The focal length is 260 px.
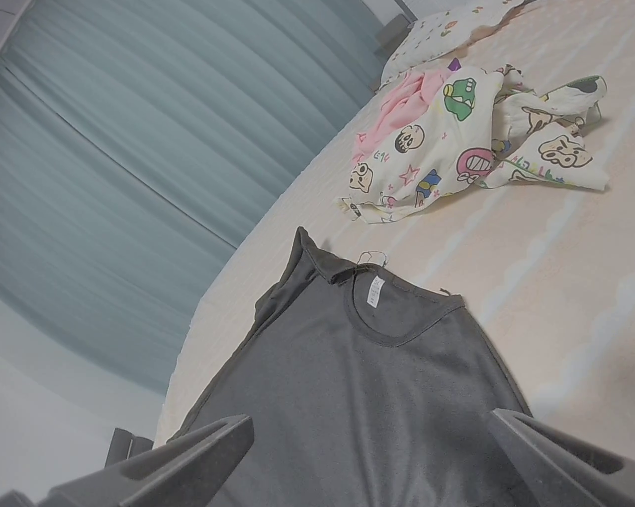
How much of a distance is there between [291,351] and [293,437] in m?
0.115

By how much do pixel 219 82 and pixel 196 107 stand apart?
18.5cm

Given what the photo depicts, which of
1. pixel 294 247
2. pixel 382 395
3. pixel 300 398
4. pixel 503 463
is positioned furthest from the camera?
pixel 294 247

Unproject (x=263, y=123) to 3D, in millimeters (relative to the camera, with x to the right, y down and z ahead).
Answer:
(-336, -767, 1481)

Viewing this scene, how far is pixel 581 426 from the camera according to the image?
67 mm

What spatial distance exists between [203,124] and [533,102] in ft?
5.378

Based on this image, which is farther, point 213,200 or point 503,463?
point 213,200

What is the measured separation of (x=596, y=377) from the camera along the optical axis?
0.246 ft

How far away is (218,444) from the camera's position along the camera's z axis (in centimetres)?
6.6

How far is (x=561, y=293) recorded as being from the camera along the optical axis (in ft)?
0.390

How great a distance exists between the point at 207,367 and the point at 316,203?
50.9cm

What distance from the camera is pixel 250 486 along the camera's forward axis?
0.225 metres

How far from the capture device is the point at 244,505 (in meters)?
0.210

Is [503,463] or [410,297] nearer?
[503,463]

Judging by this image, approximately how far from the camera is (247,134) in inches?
58.55

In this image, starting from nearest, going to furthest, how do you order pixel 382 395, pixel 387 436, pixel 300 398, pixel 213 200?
1. pixel 387 436
2. pixel 382 395
3. pixel 300 398
4. pixel 213 200

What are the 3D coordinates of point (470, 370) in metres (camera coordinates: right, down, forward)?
(0.100, 0.076, 0.139)

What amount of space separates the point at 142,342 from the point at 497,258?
2432 mm

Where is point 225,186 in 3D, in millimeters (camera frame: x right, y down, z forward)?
(-570, -414, 1568)

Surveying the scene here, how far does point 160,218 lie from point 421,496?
1859mm

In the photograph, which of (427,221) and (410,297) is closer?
(410,297)

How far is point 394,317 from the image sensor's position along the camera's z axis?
0.739 ft

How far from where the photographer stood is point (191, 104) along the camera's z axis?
1.368m
